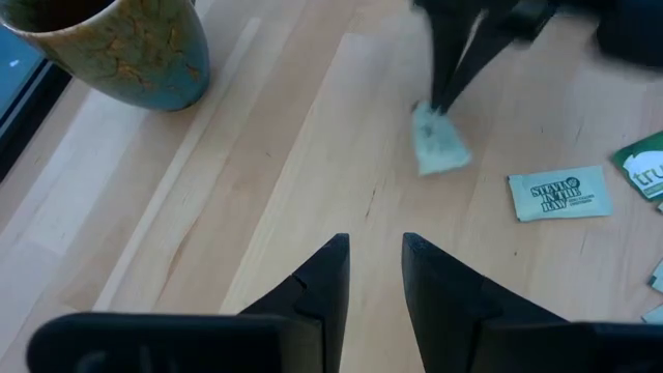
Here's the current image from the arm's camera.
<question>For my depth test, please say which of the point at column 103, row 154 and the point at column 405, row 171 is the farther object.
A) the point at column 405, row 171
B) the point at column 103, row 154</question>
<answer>B) the point at column 103, row 154</answer>
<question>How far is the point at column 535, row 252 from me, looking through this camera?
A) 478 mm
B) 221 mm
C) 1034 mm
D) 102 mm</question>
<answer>B) 221 mm</answer>
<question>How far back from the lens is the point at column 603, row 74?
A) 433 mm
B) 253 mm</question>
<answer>B) 253 mm</answer>
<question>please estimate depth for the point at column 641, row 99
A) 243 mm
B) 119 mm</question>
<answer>A) 243 mm</answer>
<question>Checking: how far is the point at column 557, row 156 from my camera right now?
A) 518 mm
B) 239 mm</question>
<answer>B) 239 mm</answer>
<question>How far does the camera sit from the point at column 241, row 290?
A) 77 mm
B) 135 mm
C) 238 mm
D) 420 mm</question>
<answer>C) 238 mm</answer>
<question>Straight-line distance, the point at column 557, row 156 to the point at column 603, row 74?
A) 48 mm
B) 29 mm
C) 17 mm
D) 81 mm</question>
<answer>D) 81 mm</answer>
